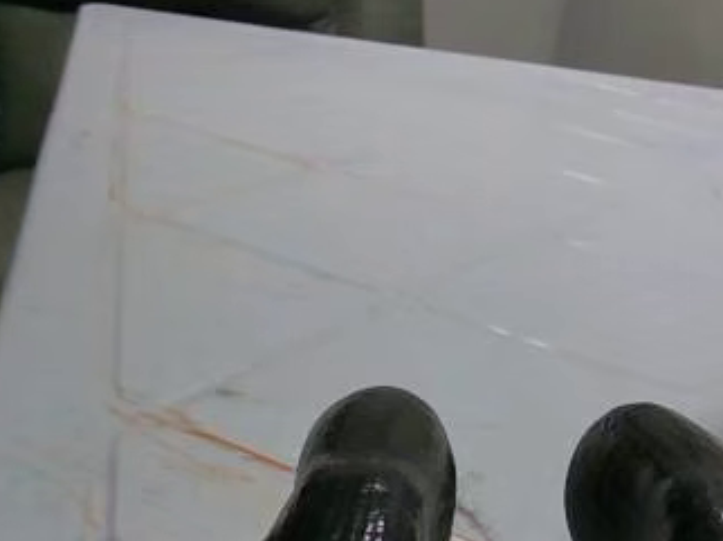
camera to the surface at (715,454) distance pls
Roughly is fine.
I'd say 3 inches.

Of the surface at (151,414) and the surface at (263,272), which has the smaller depth?
Going with the surface at (151,414).

distance the surface at (151,414) and the surface at (546,414)
Roughly is fine.
Estimated: 4 inches.

Which sits closer to the camera, the surface at (19,328) or the surface at (182,459), in this frame?
The surface at (182,459) is nearer the lens.

Which one is less deep in the scene, the surface at (517,308) or the surface at (546,414)?
The surface at (546,414) is closer to the camera.

Give me the direct distance from the surface at (182,459) to the surface at (517,308). Roughly is fine.
Roughly 6 inches.

What is the true 3D distance from the surface at (19,328) to the surface at (715,454)? Roughly is fine.
It comes to 10 inches.

